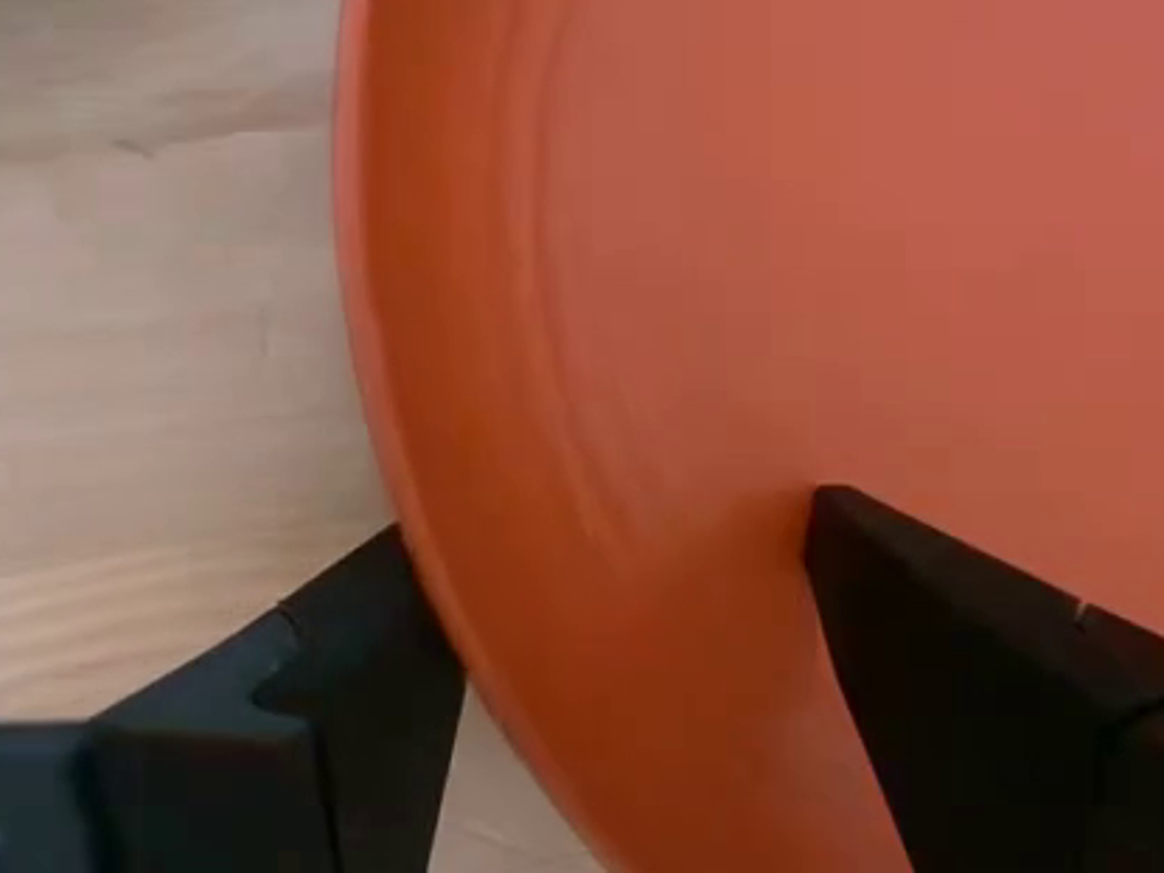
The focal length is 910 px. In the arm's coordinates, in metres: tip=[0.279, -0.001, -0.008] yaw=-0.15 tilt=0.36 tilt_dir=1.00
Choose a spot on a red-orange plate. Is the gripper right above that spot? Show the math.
Red-orange plate: at (893, 172)
Going straight down, the gripper lands at: (638, 535)
Gap right in the image ≈ 0.032 m
Gap up in the image ≈ 0.044 m
Image right, in the arm's axes = (cos(yaw), sin(yaw)) = (cos(-0.15), sin(-0.15)) = (0.989, -0.149)
Image up, in the arm's axes = (-sin(yaw), cos(yaw)) = (0.149, 0.989)
Move = gap right × image right + gap up × image up = 0.032 × (0.989, -0.149) + 0.044 × (0.149, 0.989) = (0.038, 0.039) m
New position = tip + move = (0.279, -0.001) + (0.038, 0.039) = (0.317, 0.038) m
Length of the move = √(0.038² + 0.039²) = 0.054 m
Lined up (within 0.02 m)? 0.054 ≥ 0.02, so no
